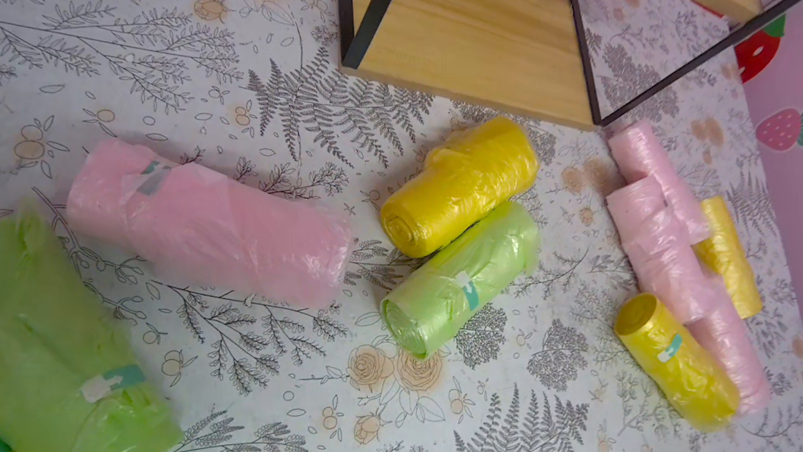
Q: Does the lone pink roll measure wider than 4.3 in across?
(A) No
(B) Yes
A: (A)
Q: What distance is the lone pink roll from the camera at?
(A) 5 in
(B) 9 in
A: (B)
